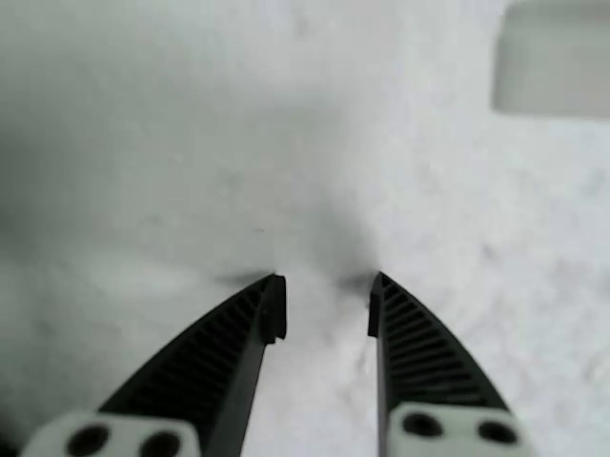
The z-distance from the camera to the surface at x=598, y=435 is 21.5 cm.
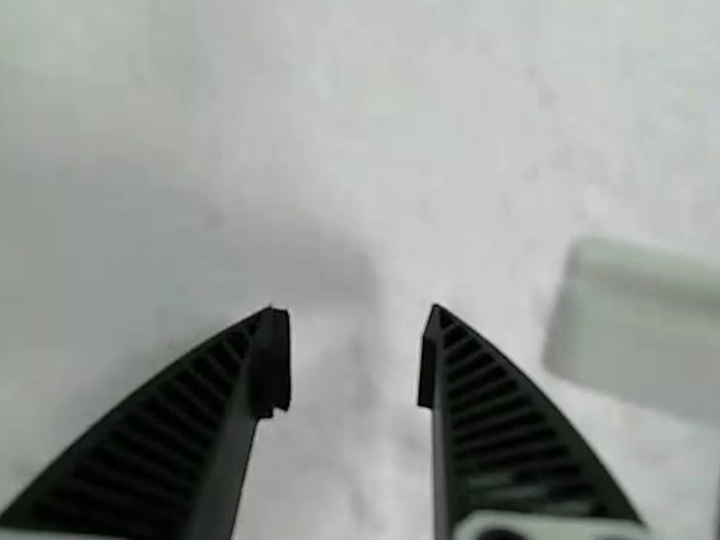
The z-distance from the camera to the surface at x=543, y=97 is 13.9 cm.
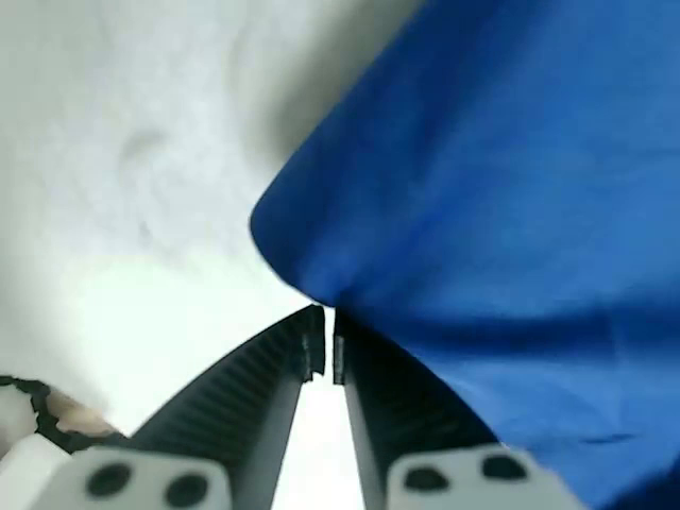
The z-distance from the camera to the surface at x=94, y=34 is 12.1 cm.
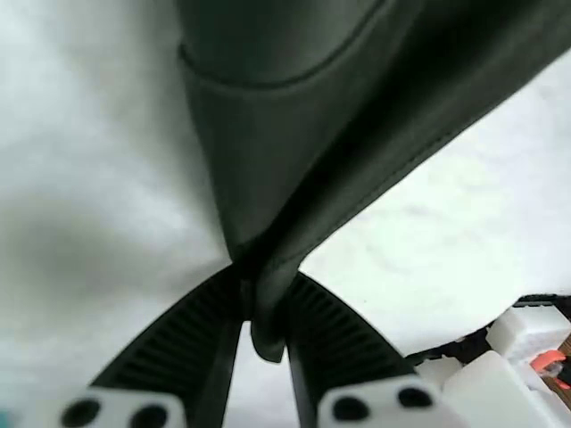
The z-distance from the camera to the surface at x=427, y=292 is 18.0 cm.
